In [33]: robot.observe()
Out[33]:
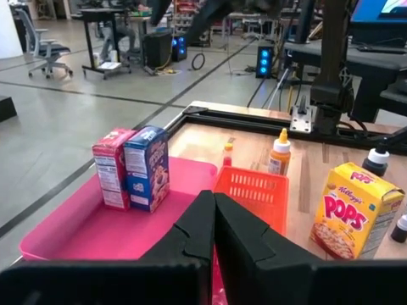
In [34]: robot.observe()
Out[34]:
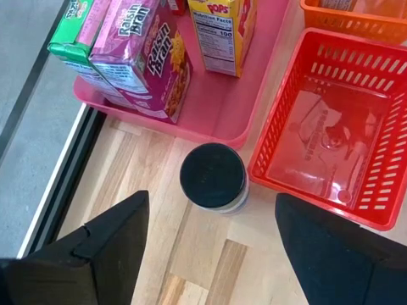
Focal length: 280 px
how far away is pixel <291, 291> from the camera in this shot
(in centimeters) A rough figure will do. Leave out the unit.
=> 26
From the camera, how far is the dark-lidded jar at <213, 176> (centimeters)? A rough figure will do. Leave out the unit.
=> 18
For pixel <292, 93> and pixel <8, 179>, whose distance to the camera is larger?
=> pixel <8, 179>
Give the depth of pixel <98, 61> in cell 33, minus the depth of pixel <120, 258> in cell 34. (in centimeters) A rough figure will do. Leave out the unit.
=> 446
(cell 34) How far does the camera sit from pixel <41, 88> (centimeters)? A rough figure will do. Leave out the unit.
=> 138
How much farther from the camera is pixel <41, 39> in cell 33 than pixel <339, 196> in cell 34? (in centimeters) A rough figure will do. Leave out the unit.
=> 442
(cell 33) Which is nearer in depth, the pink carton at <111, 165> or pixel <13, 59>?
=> pink carton at <111, 165>
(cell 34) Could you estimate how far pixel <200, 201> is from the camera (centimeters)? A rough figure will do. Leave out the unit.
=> 18
